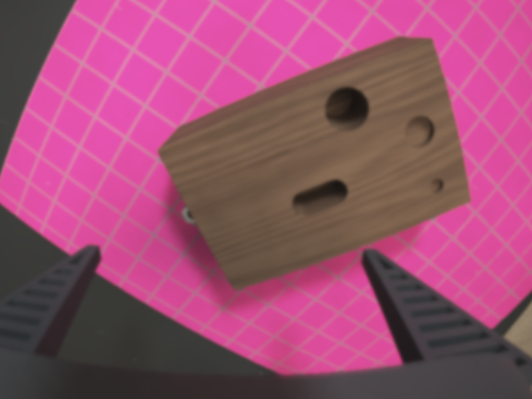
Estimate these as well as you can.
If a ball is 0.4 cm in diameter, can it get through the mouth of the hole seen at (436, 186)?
Yes.
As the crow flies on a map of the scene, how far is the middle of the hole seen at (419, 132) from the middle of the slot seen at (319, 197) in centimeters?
5.6
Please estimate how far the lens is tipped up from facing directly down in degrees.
25
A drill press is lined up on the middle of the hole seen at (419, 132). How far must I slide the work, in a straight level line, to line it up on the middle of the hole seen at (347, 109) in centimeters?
3.7
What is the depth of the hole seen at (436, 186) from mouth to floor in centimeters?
0.3
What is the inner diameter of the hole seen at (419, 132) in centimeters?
1.5
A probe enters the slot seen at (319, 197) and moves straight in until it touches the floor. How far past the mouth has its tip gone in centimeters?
2.5
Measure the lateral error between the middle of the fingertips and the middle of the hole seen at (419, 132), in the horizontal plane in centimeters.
8.7
